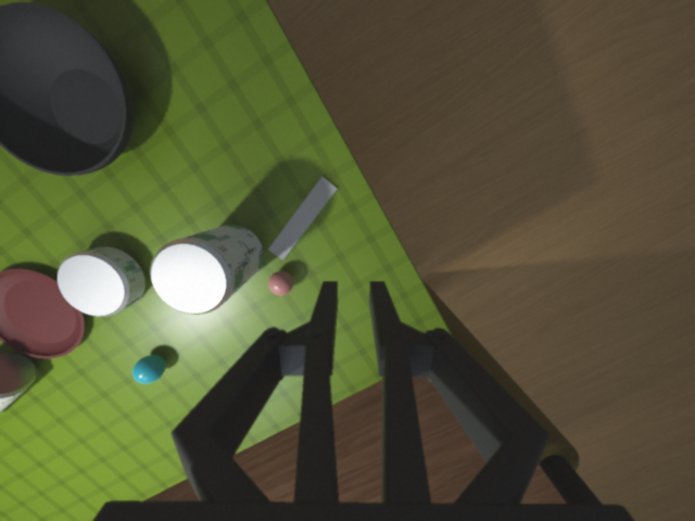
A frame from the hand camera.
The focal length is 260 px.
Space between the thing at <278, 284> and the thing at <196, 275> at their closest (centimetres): 1.8
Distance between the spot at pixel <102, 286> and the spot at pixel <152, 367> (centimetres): 12.4
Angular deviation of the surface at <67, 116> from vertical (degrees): 90
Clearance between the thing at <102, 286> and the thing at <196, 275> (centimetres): 8.9
